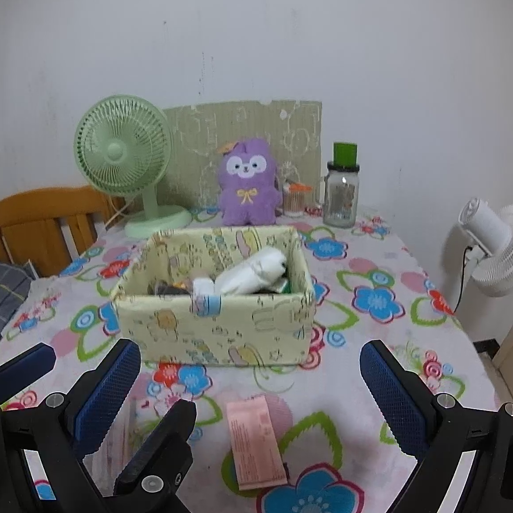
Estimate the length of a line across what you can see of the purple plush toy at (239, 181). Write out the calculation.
True size ≈ 12.5 cm
Endpoints: (219, 182), (274, 181)
Size in pixels = √((274 - 219)² + (182 - 181)²) = 55 px
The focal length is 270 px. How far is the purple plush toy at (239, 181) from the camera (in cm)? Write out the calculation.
Depth = focal length × true size / size in pixels = 270 × 12.5 / 55 = 61.4 cm
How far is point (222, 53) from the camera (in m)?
0.521
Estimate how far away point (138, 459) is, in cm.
6.8
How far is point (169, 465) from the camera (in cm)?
7.2
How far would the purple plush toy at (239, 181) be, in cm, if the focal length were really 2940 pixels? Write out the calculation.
Depth = focal length × true size / size in pixels = 2940 × 12.5 / 55 = 668.2 cm
